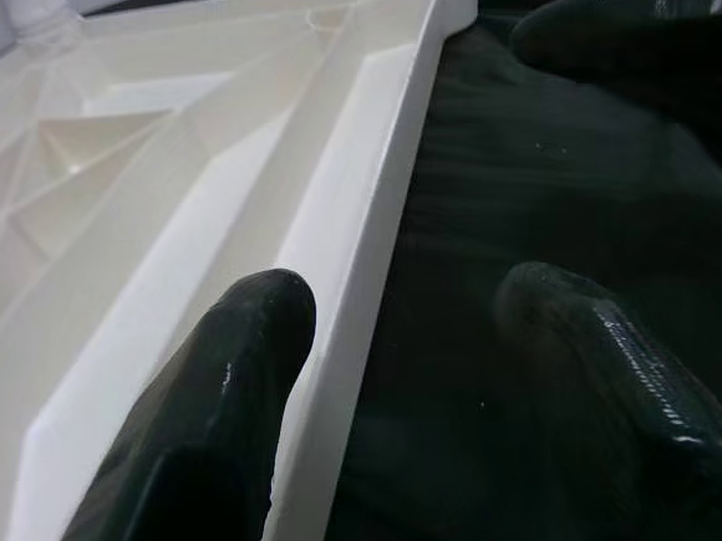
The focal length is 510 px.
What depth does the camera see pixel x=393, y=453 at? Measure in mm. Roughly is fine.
approx. 129 millimetres
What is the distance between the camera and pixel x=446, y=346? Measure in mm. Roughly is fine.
approx. 149 millimetres
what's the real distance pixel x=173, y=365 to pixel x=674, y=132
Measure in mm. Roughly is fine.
approx. 212 millimetres
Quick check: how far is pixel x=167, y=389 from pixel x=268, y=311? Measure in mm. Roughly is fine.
approx. 20 millimetres
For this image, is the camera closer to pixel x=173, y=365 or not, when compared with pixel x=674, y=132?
yes
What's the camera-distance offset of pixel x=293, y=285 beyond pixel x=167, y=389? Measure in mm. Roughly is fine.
approx. 27 millimetres
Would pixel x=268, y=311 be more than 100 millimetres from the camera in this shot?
no
